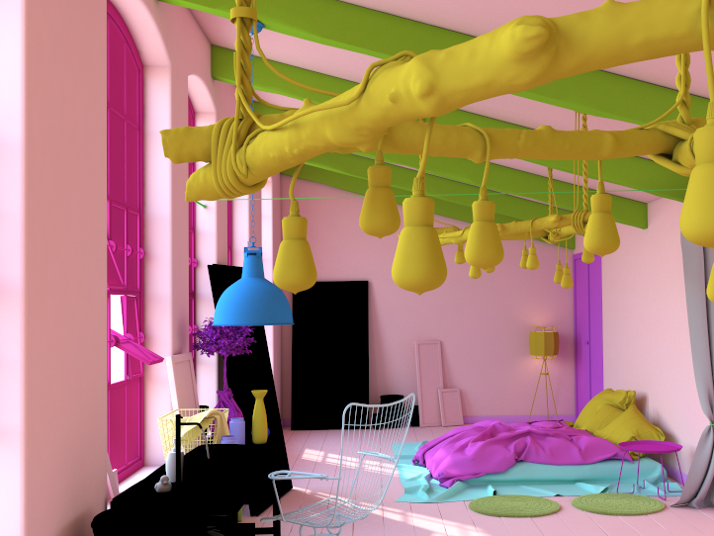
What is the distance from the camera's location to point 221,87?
8.32 m

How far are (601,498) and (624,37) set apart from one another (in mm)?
7255

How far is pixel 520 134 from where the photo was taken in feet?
7.51

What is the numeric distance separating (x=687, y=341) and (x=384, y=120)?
7594 millimetres

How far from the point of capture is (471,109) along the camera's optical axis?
7.65 metres

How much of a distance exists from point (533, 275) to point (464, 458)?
5.23m

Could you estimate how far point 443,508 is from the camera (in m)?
7.73

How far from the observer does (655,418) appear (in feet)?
31.0

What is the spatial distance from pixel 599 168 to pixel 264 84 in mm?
5710

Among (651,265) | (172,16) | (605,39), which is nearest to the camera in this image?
(605,39)

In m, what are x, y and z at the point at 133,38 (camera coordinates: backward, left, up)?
(-6.05, 1.51, 1.55)

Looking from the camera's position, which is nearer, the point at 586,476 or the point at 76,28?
the point at 76,28

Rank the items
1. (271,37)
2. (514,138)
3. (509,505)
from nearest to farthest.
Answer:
(514,138), (271,37), (509,505)

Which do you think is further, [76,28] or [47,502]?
[76,28]

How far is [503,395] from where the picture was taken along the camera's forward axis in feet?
43.6

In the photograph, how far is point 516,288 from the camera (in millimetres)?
13359

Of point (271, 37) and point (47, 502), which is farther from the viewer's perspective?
point (271, 37)

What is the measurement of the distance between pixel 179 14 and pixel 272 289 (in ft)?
7.66

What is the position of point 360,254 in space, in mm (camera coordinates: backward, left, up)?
(-13436, -57, 203)

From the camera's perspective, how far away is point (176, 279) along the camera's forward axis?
20.9ft

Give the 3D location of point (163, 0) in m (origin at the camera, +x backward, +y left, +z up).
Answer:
(-5.90, 1.27, 1.77)

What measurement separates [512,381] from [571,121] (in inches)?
269

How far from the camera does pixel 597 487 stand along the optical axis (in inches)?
325
